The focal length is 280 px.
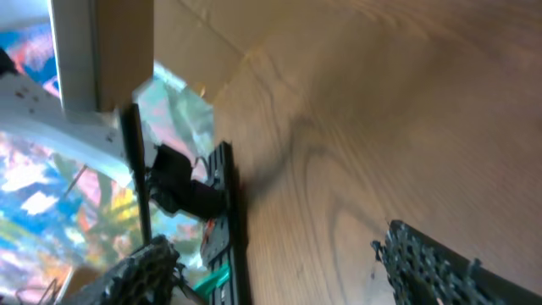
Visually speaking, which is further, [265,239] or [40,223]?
[40,223]

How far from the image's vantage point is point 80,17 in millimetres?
79

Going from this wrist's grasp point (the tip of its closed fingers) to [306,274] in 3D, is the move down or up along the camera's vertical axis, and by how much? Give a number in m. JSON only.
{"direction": "down", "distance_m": 0.103}

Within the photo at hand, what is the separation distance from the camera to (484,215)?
209 mm

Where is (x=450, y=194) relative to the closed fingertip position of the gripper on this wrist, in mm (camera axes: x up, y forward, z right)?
(-3, 140, 157)

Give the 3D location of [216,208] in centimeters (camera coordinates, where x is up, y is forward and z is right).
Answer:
(-9.8, 46.7, -8.8)

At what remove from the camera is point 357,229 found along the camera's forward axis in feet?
0.94

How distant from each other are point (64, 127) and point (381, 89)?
1.340 feet

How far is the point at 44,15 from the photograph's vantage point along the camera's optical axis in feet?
0.77

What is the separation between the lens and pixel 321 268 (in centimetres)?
29.6

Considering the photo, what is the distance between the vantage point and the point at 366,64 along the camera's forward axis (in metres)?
0.42

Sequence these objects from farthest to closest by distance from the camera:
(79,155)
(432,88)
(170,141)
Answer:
(170,141) > (79,155) > (432,88)

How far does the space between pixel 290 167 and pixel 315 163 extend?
0.178 feet

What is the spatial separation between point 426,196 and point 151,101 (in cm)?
91.2

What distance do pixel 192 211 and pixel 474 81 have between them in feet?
1.34

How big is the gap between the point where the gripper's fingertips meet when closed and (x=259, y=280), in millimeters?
296

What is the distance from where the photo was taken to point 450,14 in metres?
0.34

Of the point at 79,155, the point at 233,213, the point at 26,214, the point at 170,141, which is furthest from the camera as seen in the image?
the point at 26,214

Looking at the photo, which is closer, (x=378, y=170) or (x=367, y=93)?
(x=378, y=170)

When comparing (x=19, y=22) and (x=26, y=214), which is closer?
(x=19, y=22)

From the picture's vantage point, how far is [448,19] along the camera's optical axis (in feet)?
1.10

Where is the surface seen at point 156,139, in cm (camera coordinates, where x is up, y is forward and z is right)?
(4.4, 103.3, -42.3)

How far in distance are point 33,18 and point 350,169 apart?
349mm

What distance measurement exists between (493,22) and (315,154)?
24.7 centimetres

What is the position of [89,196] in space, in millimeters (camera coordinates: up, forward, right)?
(-188, 1141, -750)

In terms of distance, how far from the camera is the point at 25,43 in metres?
0.79

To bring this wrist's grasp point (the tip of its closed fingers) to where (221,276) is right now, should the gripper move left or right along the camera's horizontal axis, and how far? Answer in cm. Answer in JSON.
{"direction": "left", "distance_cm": 6.5}
